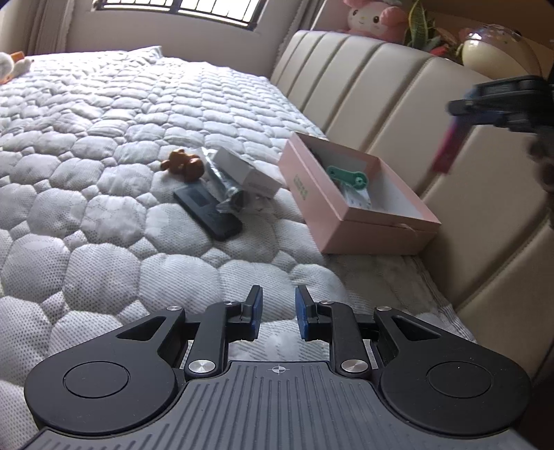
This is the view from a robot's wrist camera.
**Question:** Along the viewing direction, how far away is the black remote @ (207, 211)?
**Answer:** 27.4cm

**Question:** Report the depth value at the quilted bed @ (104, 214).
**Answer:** 21.8cm

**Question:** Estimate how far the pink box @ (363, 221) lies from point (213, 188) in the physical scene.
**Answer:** 18.1cm

